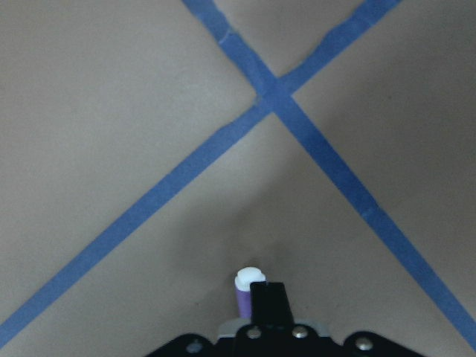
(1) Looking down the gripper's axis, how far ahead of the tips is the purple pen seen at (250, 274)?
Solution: 1.2 centimetres
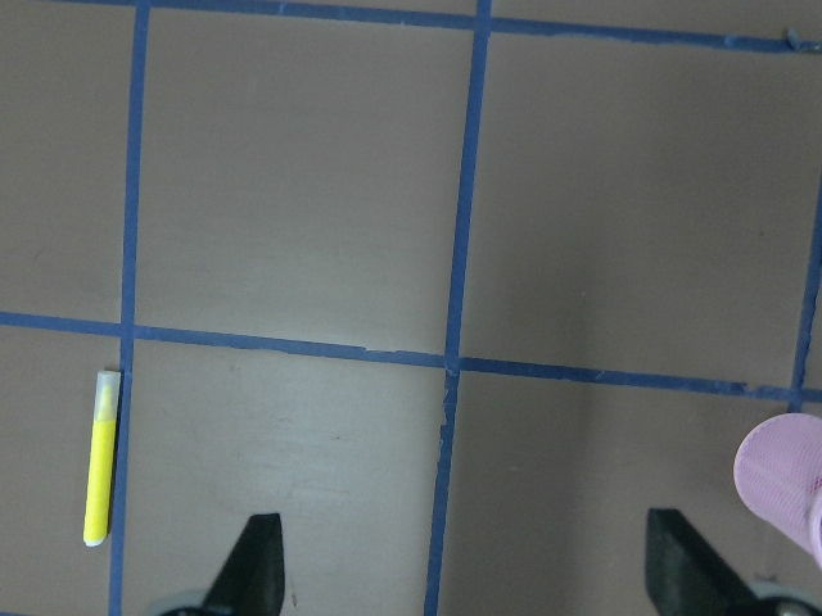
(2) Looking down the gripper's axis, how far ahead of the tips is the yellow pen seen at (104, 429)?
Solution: 27.0 centimetres
